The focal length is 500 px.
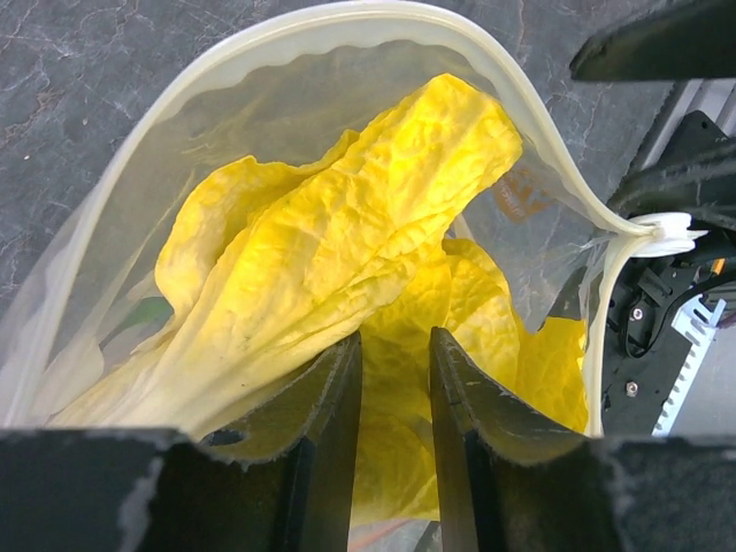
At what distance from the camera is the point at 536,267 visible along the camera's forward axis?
35.0 cm

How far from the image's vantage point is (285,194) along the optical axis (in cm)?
13.5

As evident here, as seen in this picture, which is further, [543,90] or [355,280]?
[543,90]

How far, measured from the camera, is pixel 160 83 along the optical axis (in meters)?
0.29

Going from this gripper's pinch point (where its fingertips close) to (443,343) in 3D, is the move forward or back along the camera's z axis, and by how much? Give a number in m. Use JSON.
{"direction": "back", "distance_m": 0.024}

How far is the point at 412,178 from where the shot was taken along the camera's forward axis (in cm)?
11.9

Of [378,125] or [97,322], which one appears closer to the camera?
[378,125]

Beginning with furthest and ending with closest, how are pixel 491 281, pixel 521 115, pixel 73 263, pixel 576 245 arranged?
1. pixel 576 245
2. pixel 73 263
3. pixel 491 281
4. pixel 521 115

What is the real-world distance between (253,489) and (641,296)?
37.1 centimetres

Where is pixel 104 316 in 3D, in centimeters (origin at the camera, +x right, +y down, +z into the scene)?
(-14.3, 2.2, 27.9)

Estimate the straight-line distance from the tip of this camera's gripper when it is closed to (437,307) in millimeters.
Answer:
16

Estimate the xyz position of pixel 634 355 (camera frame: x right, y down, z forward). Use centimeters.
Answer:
(19.4, 5.8, 34.8)

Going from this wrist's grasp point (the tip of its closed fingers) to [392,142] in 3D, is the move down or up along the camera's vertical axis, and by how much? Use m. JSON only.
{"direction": "up", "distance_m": 0.050}

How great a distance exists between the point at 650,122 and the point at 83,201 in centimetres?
40.5

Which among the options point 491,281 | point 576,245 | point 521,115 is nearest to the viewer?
point 521,115

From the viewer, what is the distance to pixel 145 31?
0.29 metres

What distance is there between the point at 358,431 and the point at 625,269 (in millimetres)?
295

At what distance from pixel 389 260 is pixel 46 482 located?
3.77 inches

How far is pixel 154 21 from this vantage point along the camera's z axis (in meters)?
0.29

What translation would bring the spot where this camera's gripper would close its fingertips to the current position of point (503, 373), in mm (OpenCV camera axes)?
(34, 11, 1)

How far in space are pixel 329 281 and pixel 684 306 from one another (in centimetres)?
36.6

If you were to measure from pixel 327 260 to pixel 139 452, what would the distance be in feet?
0.28

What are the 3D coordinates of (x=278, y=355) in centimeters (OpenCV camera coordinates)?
(-2.1, 1.9, 11.8)

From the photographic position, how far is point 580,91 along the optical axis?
0.37m

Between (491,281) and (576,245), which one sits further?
(576,245)

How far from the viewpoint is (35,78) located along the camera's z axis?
0.28 meters

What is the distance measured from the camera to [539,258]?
1.155 feet
